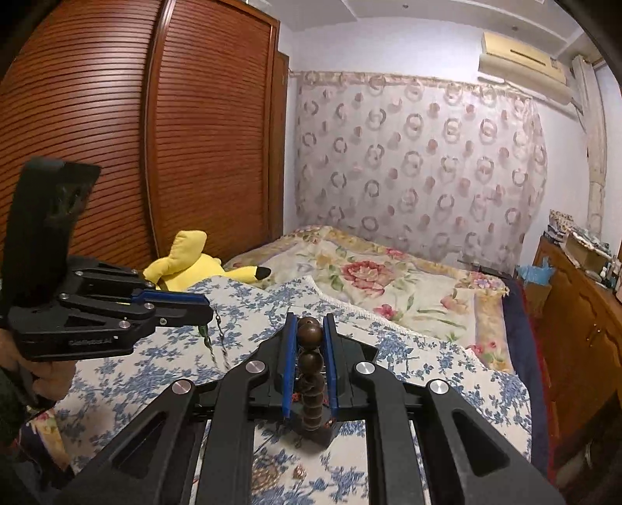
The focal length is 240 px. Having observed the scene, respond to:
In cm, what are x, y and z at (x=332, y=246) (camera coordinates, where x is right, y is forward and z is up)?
(13.1, 136.9, 8.8)

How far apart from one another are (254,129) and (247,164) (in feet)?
0.646

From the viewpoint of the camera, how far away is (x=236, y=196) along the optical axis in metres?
1.153

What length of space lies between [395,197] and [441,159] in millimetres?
532

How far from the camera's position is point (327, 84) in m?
1.756

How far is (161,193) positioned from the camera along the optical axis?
772mm

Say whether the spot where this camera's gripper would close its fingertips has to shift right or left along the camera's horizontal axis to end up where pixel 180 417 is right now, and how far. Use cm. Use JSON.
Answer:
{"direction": "left", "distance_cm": 3.8}

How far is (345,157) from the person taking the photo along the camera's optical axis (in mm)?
1972

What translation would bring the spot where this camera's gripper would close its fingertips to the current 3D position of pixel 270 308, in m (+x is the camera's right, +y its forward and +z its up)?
(-0.073, 0.308, -0.050)

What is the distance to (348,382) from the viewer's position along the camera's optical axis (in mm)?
74

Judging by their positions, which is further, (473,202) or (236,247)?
(473,202)

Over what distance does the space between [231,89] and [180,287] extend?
92.9 cm

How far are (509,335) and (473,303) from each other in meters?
0.248

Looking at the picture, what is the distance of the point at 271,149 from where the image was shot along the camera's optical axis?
1264 mm

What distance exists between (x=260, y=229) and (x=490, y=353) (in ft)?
4.321

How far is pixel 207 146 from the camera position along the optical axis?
897 mm

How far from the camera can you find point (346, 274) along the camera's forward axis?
3.735ft

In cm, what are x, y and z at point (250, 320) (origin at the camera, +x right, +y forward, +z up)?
(-10.3, 40.3, -10.2)

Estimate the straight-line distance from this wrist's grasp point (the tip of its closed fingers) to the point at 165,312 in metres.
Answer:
0.096

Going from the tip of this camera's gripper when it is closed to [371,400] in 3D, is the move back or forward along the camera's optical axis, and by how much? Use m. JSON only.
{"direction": "back", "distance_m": 0.064}

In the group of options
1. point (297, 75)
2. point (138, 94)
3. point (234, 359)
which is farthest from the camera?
point (297, 75)

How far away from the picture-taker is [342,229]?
2253 millimetres

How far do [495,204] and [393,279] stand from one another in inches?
50.06

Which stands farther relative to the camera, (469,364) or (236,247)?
(236,247)

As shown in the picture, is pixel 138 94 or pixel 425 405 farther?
pixel 138 94

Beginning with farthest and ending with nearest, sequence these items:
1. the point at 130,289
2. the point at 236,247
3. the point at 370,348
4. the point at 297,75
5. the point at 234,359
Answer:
the point at 297,75 → the point at 236,247 → the point at 234,359 → the point at 370,348 → the point at 130,289

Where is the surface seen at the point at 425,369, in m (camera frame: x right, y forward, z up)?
(0.173, 0.304, -0.161)
